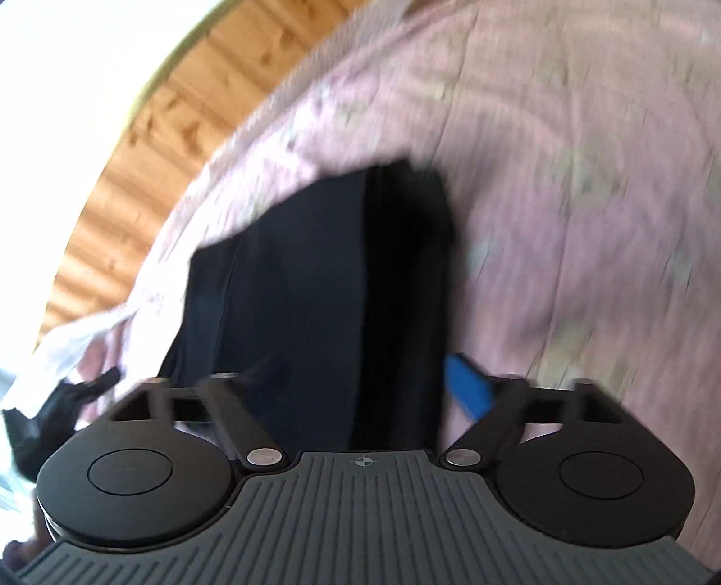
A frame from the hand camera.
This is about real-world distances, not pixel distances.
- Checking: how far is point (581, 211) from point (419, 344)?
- approximately 12.0 centimetres
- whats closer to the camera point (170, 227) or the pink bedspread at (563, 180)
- the pink bedspread at (563, 180)
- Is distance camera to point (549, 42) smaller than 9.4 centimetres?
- no
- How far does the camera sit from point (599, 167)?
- approximately 15.9 centimetres
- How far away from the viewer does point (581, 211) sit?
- approximately 15.9 centimetres
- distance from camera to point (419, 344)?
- approximately 18.6 centimetres
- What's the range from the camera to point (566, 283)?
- approximately 15.3 centimetres
